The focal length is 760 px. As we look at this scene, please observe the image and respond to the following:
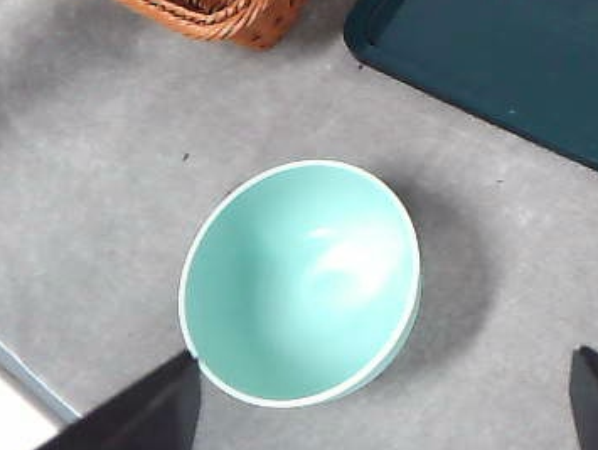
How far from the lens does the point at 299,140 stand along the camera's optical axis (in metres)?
0.455

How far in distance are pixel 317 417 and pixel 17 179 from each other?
271 millimetres

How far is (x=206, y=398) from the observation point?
0.415m

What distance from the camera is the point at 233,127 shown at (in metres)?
0.477

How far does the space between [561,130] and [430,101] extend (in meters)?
0.079

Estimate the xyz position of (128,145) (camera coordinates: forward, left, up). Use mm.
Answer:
(503, 109, 51)

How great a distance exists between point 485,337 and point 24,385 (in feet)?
0.879

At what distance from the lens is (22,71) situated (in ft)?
1.862

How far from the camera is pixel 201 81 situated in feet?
1.643

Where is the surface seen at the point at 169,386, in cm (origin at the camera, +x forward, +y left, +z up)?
(11.1, 1.8, -2.3)

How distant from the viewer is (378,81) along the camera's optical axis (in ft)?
1.473

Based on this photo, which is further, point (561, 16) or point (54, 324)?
point (54, 324)

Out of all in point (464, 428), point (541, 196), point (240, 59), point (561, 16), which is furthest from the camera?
point (240, 59)

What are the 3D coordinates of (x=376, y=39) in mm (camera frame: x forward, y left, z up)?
(458, -47, 114)

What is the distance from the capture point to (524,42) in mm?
416

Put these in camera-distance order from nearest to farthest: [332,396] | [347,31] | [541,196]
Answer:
[332,396] → [541,196] → [347,31]

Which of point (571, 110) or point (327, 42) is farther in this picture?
point (327, 42)

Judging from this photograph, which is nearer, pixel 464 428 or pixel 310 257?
pixel 464 428

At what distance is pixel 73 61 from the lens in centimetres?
55.3

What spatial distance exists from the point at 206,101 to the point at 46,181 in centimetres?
11.8

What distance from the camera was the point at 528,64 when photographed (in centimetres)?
41.0

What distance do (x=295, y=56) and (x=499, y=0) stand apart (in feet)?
0.430

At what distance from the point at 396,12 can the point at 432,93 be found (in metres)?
0.067
